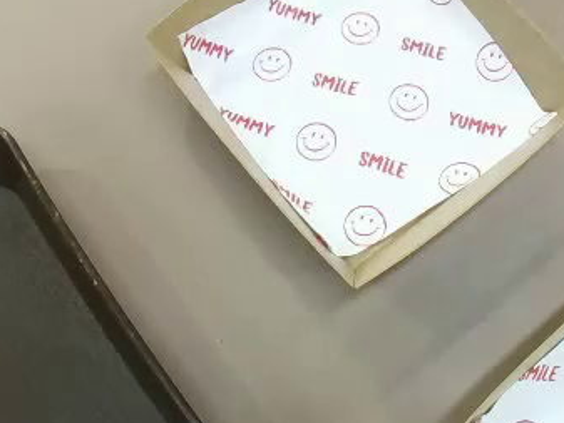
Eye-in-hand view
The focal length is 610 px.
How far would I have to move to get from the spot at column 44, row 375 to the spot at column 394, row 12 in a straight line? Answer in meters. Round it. 0.23 meters
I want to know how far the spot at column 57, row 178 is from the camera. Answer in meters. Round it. 0.28 meters
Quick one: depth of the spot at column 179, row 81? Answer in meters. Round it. 0.26 meters
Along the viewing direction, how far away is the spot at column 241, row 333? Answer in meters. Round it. 0.25 meters
